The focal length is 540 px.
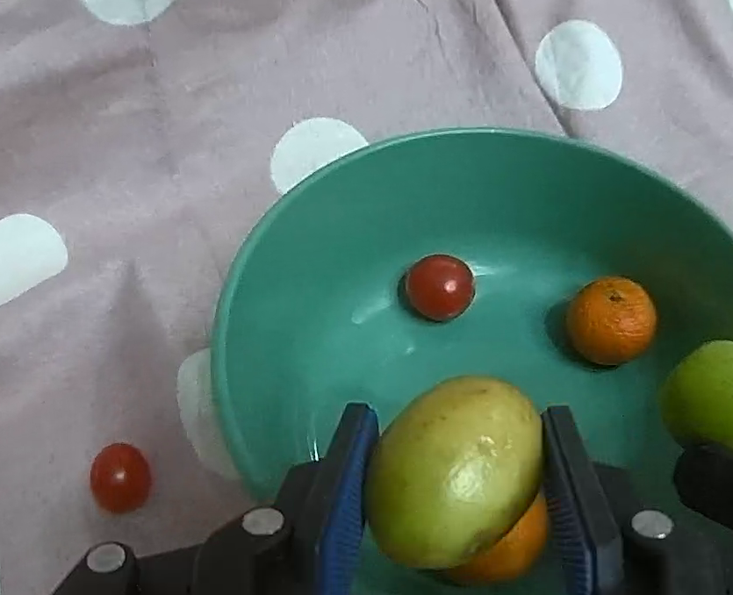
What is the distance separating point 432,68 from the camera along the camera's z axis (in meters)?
0.356

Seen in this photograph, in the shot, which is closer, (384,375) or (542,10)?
(384,375)

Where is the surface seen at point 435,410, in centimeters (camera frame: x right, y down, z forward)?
(1.3, 2.2, 10.1)

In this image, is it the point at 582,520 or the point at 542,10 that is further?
the point at 542,10

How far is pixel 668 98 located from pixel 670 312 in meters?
0.205

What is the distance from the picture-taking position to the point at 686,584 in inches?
2.21

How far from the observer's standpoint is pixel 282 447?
0.580 ft

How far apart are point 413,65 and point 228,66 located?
13.0 centimetres

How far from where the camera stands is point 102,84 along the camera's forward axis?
0.267 metres

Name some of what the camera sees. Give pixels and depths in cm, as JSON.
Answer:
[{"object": "red tomato", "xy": [119, 476], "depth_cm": 19.1}, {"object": "teal bowl", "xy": [287, 274], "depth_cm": 20.5}, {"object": "pink cloth", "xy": [199, 63], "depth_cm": 29.8}, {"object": "yellow-green fruit", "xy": [454, 471], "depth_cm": 9.1}]

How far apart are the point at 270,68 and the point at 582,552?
1.085ft

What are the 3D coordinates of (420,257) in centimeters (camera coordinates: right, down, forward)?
(2.6, -1.9, 25.5)

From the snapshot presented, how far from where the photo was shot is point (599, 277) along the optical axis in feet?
0.756

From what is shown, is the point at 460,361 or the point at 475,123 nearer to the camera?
the point at 460,361

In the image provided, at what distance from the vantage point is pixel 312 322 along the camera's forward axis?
22.7cm

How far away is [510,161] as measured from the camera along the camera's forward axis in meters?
0.234

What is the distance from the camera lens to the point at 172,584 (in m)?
0.073

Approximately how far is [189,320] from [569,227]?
182mm
